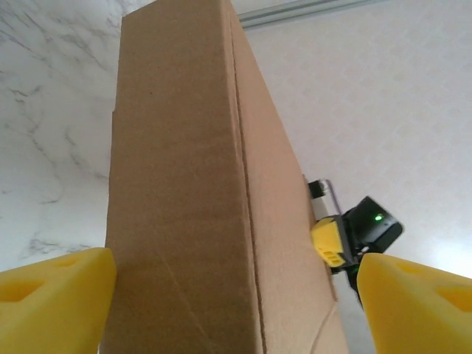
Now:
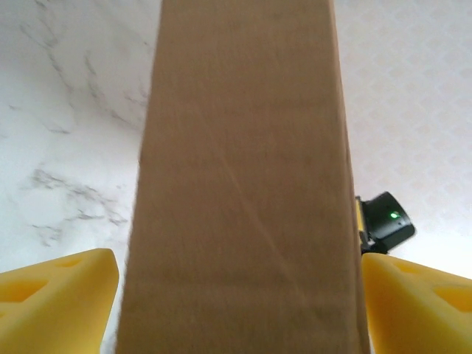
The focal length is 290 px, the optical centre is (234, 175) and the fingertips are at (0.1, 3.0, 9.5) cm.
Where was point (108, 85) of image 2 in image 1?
[89, 151]
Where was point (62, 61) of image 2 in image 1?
[44, 142]
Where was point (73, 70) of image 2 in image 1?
[55, 147]
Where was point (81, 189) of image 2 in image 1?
[75, 248]
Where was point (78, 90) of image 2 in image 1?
[62, 162]
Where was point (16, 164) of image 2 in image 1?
[13, 240]
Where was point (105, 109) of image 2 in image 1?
[89, 172]
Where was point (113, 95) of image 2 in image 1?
[95, 159]
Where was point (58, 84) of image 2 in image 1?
[43, 162]
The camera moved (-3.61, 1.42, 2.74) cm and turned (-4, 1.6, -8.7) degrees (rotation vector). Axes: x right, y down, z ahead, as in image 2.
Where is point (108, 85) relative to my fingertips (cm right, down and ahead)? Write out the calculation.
Same point in image 1: (89, 151)
Lens distortion: small
Corrected for the turn = (89, 151) rotated by (4, -1.6, 8.7) degrees = (84, 107)
Disparity in x = 84 - 108 = -24 px
Pixels from centre = 84 - 234 = -150 px
Depth = (focal length * move right - pixels from centre * move ahead) / disparity = (290 * (-3.61) - (-150) * 2.74) / (-24) = (-1046.9 - (-411)) / (-24) = -635.9 / (-24) = 26.5 cm
Right of the camera ≈ -11.7 cm
Down from the camera ≈ -8.4 cm
From the fingertips = (right, down, depth) - fingertips = (-11.7, -8.4, 26.5) - (0.1, 3.0, 9.5) = (-11.8, -11.4, 17.0) cm
Would the fingertips close on that exact spot? no
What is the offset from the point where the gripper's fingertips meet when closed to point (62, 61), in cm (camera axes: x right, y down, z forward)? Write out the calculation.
Same point in image 1: (44, 142)
Lens distortion: small
Corrected for the turn = (44, 142) rotated by (4, -1.6, 8.7) degrees = (38, 90)
Disparity in y = 90 - 61 = 29 px
Pixels from centre = 90 - 175 = -85 px
Depth = (focal length * move down - pixels from centre * move ahead) / disparity = (290 * 1.42 - (-85) * 2.74) / 29 = (411.8 - (-232.9)) / 29 = 644.7 / 29 = 22.2 cm
Right of the camera ≈ -13.4 cm
Down from the camera ≈ -8.9 cm
From the fingertips = (right, down, depth) - fingertips = (-13.4, -8.9, 22.2) - (0.1, 3.0, 9.5) = (-13.5, -11.9, 12.7) cm
Would the fingertips close on that exact spot? no
